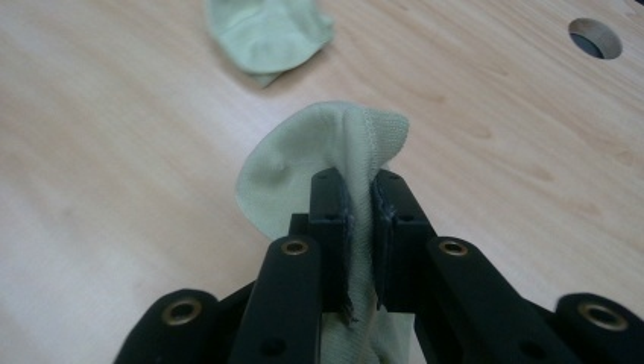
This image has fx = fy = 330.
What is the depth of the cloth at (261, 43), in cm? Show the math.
Real size: about 7.3 cm
Edge pixels: (219, 43), (325, 43)
Size in the image = 325 - 219 = 106 px
Distance from the camera = focal length * real size / size in the image = 330 * 7.3 / 106 = 22.7 cm
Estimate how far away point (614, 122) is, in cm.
26.2
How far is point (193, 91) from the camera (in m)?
0.221
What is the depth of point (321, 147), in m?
0.117
